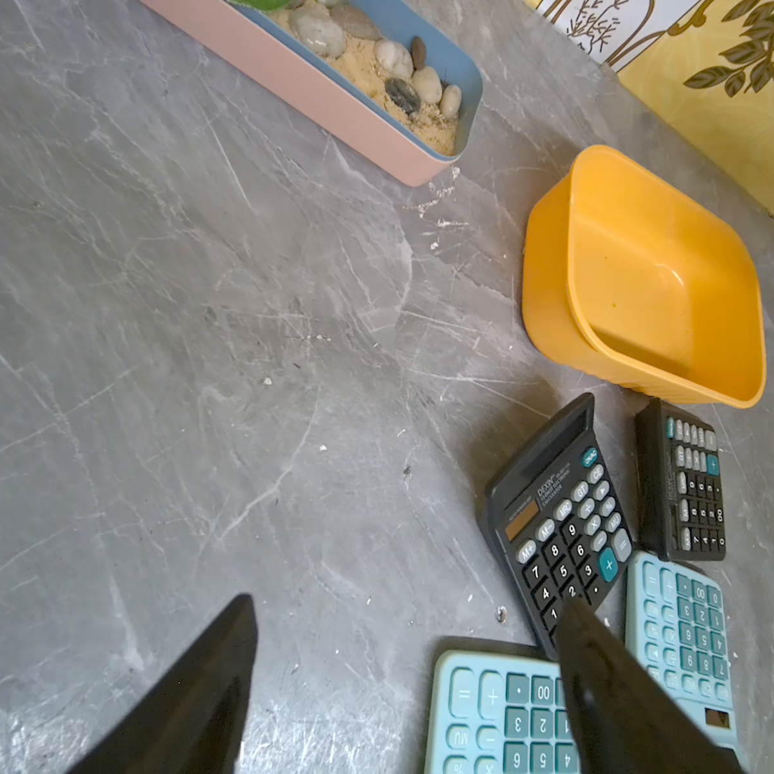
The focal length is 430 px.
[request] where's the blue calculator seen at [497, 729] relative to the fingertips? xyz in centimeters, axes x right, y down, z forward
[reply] [5.9, 15.2, 16.9]
